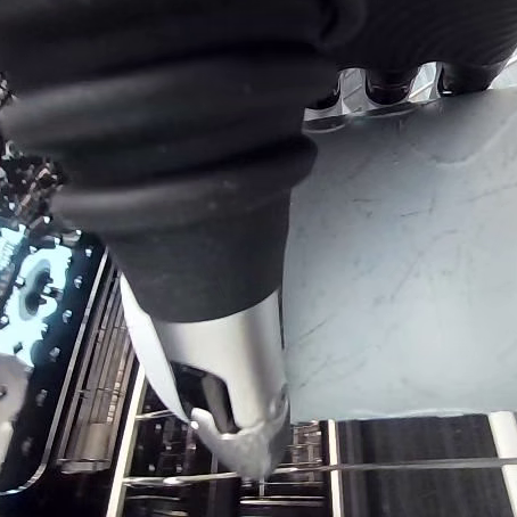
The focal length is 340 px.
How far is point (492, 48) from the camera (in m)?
0.072
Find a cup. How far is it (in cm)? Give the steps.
Location: (491, 256)
Edge pixels: (473, 95), (488, 413)
Apparent size = sqrt((488 - 473)^2 + (413 - 95)^2) = 318 px
True size ≈ 8.1 cm
Distance from the camera = focal length * true size / apparent size = 340 * 8.1 / 318 = 8.7 cm
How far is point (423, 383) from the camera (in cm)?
8.2
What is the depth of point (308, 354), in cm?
8.5
